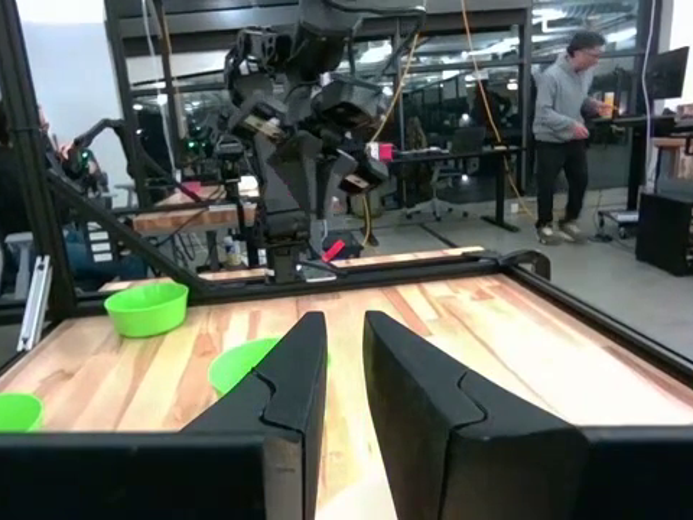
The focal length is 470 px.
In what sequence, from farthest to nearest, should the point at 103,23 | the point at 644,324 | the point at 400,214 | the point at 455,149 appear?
the point at 400,214, the point at 455,149, the point at 103,23, the point at 644,324

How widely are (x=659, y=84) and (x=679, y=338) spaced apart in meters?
2.163

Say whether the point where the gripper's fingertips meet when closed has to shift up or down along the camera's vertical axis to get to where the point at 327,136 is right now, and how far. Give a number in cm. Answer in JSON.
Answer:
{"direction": "up", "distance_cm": 14.8}

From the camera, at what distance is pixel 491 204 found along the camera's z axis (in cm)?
450.3

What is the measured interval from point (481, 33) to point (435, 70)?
20.44 inches

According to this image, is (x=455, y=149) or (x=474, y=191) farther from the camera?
(x=474, y=191)

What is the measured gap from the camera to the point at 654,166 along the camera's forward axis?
3374 millimetres

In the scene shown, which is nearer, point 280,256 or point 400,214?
point 280,256

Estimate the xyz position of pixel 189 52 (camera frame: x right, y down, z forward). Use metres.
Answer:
(-1.516, -2.004, 4.405)

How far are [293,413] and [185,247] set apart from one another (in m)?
1.734

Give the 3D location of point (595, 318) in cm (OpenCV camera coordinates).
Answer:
(29.9, 7.0, 59.0)

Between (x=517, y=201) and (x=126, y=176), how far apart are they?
3.461 metres

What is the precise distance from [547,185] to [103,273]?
3209 mm

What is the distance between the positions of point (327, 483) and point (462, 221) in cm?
411.0

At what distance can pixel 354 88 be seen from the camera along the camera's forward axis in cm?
46.3

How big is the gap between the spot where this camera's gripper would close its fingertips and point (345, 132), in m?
0.424

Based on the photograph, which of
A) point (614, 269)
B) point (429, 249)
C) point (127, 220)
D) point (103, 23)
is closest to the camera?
point (127, 220)

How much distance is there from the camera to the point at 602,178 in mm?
4573

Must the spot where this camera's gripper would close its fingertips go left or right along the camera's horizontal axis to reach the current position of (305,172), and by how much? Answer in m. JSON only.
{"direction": "left", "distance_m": 0.043}

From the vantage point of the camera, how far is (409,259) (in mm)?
914

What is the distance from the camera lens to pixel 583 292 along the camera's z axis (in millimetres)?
2666

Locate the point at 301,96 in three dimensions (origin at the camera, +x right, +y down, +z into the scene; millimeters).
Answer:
(-50, -178, 505)

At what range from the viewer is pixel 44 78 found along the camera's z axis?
8.870 ft

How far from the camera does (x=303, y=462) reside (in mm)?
61

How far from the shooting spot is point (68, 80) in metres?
2.712

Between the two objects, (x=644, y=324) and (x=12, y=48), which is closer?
(x=12, y=48)

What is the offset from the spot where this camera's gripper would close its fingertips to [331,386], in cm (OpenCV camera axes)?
(-1.8, 11.4, 38.4)
